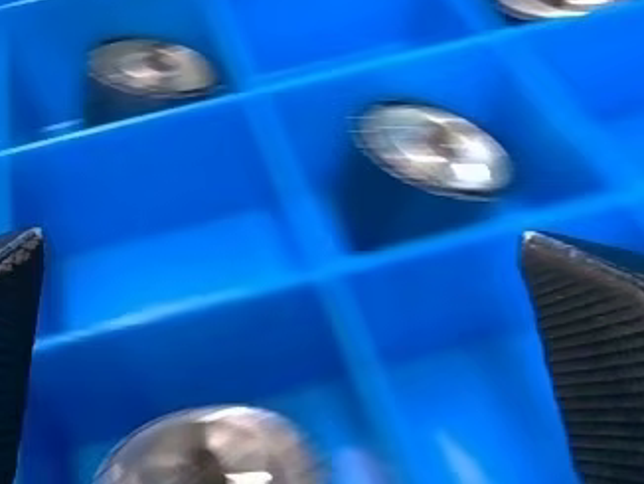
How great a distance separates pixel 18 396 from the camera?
0.275ft

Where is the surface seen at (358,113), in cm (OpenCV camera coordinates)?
(0.8, -2.7, 16.8)

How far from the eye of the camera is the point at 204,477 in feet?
0.408

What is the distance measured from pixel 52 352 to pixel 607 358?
0.273ft

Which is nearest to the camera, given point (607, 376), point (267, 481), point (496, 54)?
point (607, 376)

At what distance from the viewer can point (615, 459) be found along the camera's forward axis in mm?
88

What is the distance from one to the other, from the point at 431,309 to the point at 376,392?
1.11 inches

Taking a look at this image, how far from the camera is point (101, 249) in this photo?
16.7 cm

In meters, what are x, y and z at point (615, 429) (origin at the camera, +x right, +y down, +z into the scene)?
(0.030, 0.019, 0.088)

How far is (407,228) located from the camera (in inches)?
6.28

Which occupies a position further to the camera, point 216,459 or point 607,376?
point 216,459

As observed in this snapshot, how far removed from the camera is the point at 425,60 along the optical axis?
0.169 meters

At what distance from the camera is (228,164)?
6.56 inches

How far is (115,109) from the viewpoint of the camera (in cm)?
17.5

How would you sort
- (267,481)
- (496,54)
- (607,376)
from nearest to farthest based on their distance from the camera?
1. (607,376)
2. (267,481)
3. (496,54)

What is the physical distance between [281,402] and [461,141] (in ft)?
0.212

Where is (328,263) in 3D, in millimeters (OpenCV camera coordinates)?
(1, 4, 134)

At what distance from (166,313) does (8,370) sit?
47 mm

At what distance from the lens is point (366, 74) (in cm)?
16.7

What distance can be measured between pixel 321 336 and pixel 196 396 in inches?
1.01

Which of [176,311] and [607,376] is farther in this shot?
[176,311]

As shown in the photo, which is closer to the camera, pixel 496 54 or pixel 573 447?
pixel 573 447
